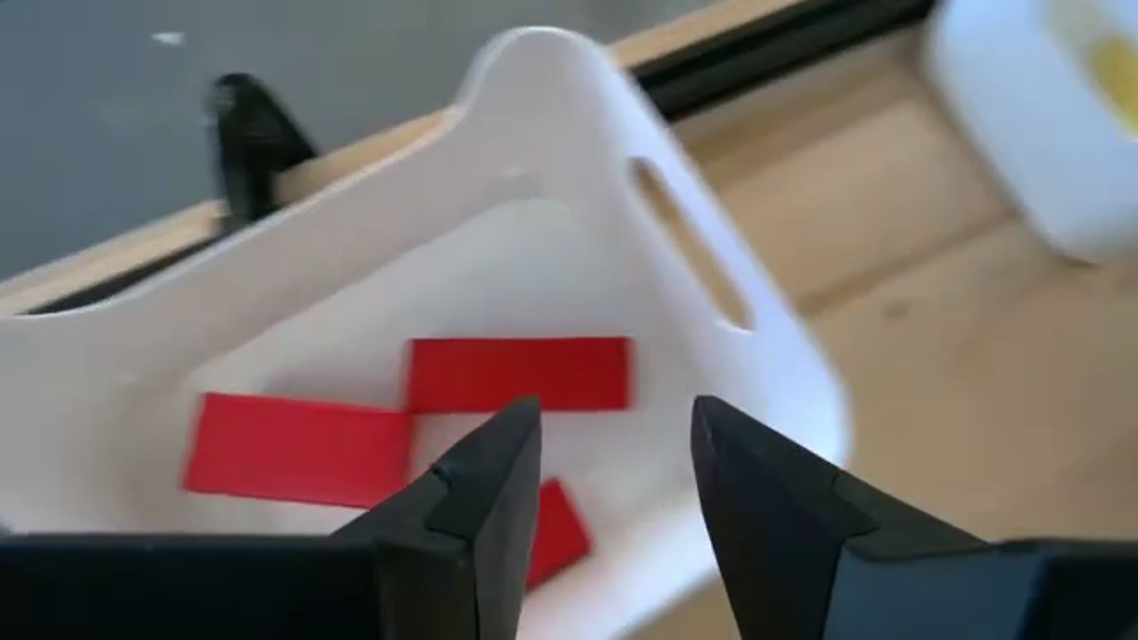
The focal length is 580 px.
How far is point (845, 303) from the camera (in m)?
0.221
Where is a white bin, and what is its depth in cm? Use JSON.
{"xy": [491, 237], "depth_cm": 21.9}
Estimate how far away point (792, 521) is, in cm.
7.0
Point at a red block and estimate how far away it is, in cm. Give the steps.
Position in the image: (281, 450)
Endpoints: (196, 441), (407, 462)
Span in pixels = sqrt((407 - 196)**2 + (462 - 441)**2) = 212 px
Actual span ~ 6.3 cm
Distance = focal length * actual span / span in pixels = 580 * 6.3 / 212 = 17.2 cm
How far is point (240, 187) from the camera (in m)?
0.182
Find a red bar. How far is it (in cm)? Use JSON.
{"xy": [562, 544], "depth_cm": 18.9}
